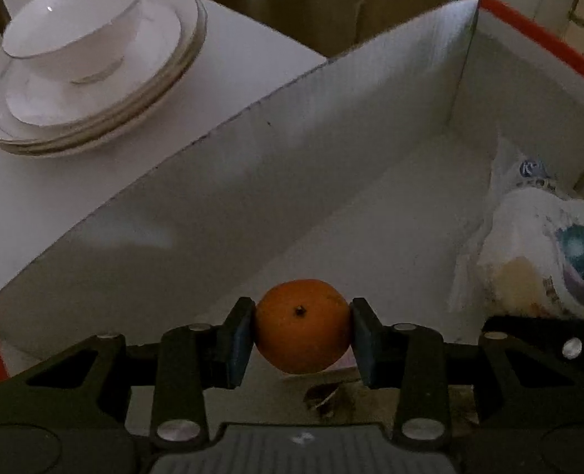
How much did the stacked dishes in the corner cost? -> The photo can't show what the dishes cost, so I can't tell.
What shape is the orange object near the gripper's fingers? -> The orange object is round.
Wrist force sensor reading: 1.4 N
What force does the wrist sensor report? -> The wrist sensor reports a force of 1.4 N.
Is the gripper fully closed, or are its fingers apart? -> The gripper's fingers are apart, so it is not fully closed.
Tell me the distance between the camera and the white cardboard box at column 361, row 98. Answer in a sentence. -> From the viewpoint of this photo, the white cardboard box at column 361, row 98 is 18.3 cm away.
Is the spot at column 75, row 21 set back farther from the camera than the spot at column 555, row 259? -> yes
